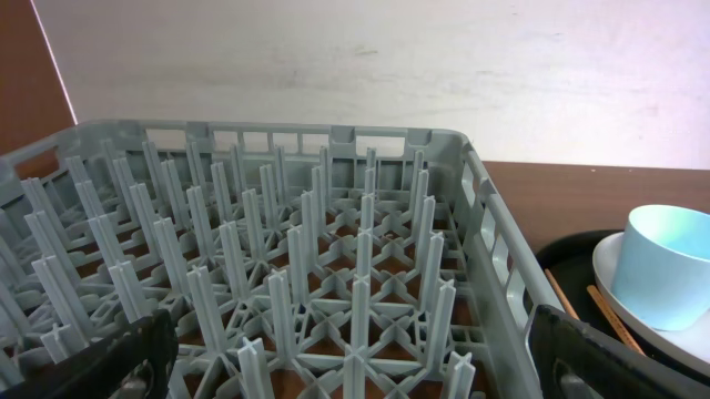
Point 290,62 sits 56 centimetres from the camera.
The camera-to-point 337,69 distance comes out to 56 centimetres.
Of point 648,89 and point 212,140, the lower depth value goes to point 212,140.
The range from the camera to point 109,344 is 7 centimetres.
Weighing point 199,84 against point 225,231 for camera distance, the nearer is point 225,231.
